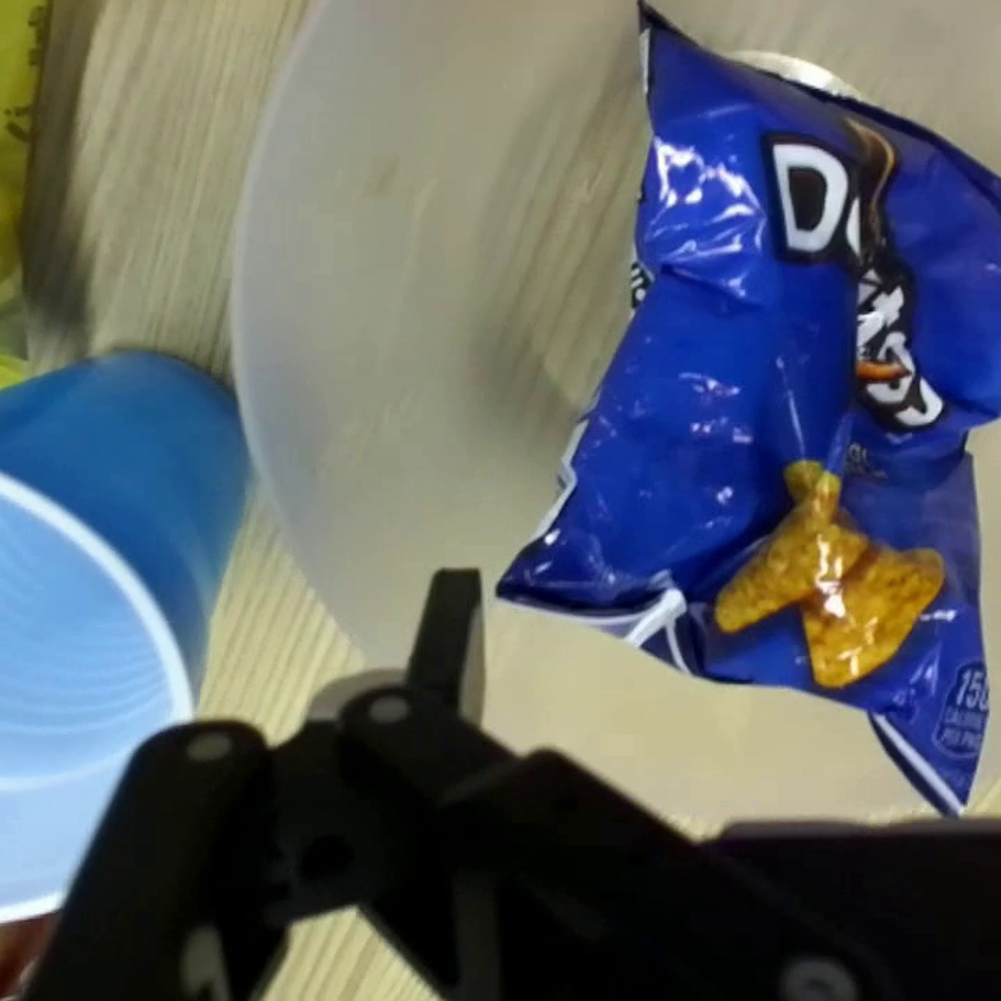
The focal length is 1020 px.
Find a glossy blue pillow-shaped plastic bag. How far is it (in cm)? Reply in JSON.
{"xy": [855, 273], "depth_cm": 18.1}
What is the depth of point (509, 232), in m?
0.253
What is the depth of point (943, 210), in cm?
18.3
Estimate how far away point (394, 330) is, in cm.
25.0
